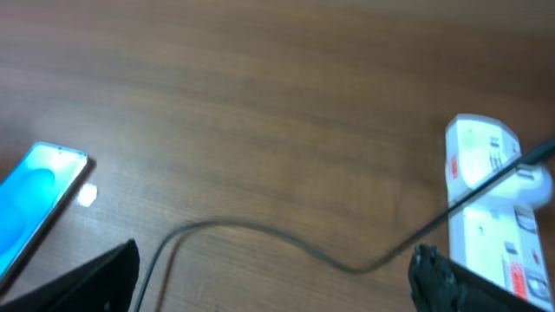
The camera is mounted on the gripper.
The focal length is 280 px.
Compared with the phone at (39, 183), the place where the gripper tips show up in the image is lower.
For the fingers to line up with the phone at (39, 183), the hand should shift 235 millimeters to the left.
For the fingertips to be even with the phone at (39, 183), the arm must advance 166 millimeters.
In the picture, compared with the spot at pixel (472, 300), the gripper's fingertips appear higher.
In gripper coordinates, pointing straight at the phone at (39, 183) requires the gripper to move down.
